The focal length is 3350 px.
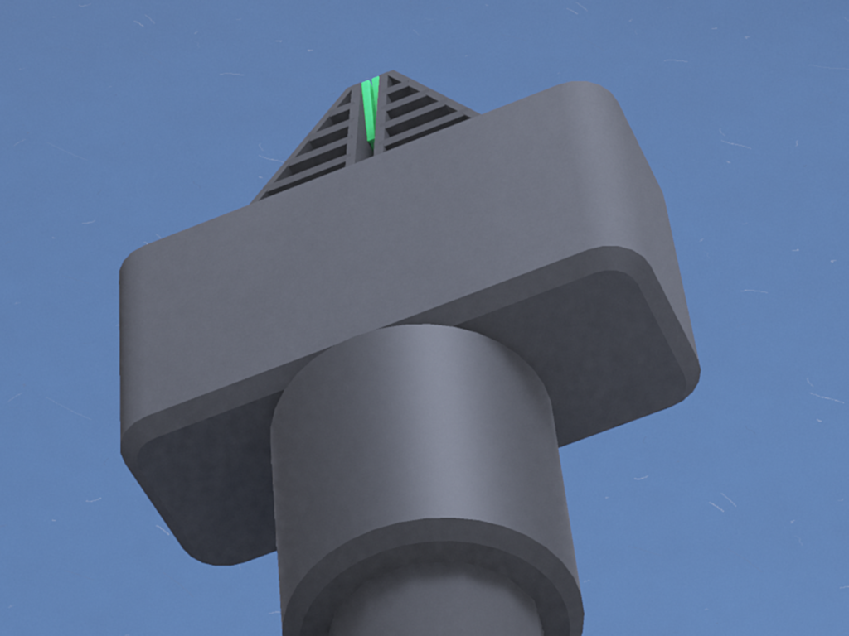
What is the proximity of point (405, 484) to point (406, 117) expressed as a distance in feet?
0.442

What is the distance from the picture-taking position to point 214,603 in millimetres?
2095

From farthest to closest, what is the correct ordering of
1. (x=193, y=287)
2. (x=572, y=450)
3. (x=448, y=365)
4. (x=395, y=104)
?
(x=572, y=450) > (x=395, y=104) > (x=193, y=287) > (x=448, y=365)

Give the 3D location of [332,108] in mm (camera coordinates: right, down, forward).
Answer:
(-21, -47, 749)

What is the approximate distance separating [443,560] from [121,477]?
63.55 inches

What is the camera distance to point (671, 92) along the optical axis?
2.683 metres

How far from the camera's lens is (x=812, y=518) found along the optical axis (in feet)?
7.160

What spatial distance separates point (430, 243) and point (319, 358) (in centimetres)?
3.6

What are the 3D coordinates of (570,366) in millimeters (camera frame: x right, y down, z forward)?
(29, 10, 663)

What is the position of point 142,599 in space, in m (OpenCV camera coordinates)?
(-0.177, 0.177, 2.096)

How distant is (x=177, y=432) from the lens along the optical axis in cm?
66.7

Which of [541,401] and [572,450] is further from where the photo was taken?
[572,450]

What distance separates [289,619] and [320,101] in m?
2.054

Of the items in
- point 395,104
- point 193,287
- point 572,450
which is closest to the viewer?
point 193,287

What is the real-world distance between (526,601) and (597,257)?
2.88 inches

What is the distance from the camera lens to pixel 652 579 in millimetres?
2123

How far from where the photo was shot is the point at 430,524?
60.7 centimetres

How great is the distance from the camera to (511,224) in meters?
0.664

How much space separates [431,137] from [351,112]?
0.052m

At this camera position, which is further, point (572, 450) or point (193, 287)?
point (572, 450)

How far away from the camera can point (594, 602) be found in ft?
6.894

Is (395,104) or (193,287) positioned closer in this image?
(193,287)

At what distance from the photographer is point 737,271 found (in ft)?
8.031
